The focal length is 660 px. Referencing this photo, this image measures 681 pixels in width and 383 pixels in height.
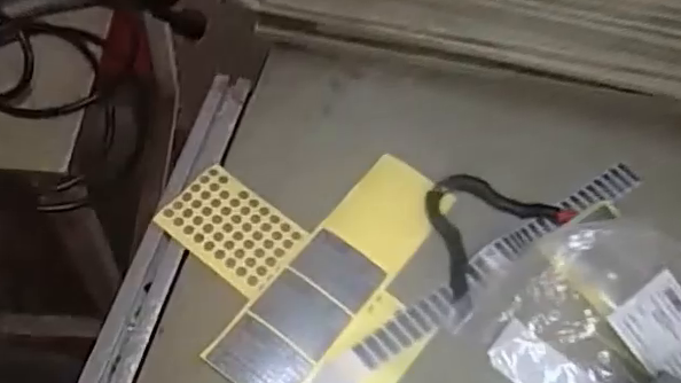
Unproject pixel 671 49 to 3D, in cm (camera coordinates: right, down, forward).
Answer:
(30.8, -13.2, 63.1)

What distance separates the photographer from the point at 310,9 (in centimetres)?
62.7

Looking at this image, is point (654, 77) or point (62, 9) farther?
point (62, 9)

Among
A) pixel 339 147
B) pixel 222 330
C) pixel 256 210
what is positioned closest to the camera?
pixel 222 330

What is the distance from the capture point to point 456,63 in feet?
2.316

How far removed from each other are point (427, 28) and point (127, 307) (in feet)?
1.231

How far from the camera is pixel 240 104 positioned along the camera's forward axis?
0.689 metres

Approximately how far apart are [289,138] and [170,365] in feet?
1.013

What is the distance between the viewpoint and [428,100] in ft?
2.403

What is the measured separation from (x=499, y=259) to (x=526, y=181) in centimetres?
20.8

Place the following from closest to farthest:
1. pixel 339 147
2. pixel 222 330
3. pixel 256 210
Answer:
pixel 222 330, pixel 256 210, pixel 339 147

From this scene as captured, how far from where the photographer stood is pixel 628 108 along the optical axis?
0.738 m

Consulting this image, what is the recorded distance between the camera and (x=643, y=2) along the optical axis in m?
0.615

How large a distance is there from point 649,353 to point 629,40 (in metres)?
0.289

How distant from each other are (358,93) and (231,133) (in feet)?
0.489

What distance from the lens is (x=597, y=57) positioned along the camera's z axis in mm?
645

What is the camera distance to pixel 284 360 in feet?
1.753

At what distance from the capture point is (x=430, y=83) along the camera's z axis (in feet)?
2.369

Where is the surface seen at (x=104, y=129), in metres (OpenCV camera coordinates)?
(-0.263, -0.070, 0.724)

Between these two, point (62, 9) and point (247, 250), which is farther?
point (62, 9)

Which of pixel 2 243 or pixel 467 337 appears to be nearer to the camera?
pixel 467 337

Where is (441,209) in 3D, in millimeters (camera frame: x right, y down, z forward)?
(98, 17, 639)

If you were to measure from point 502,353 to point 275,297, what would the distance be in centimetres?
19.7
